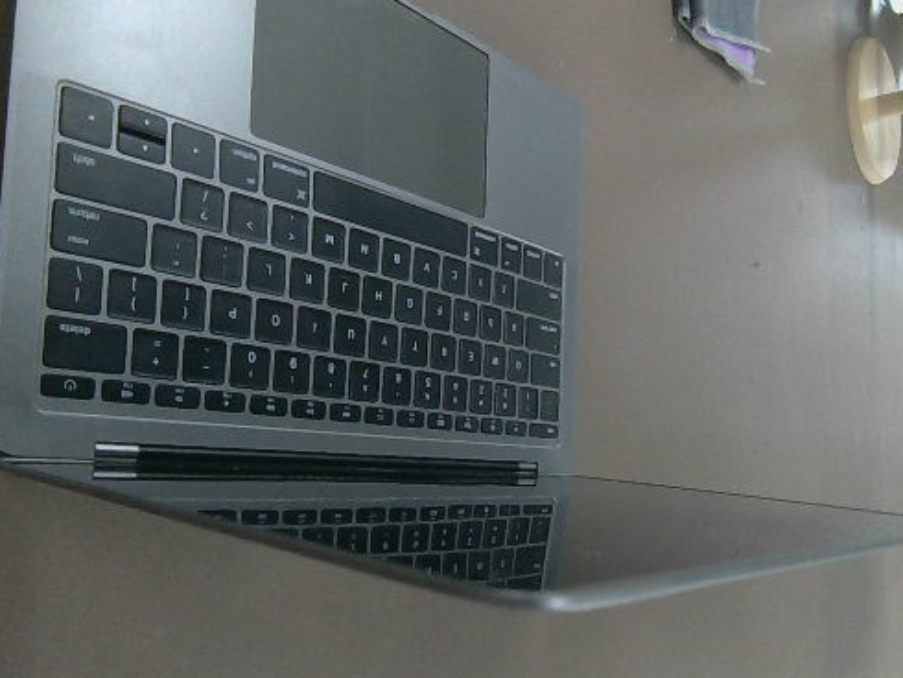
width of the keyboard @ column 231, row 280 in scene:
10.4 centimetres.
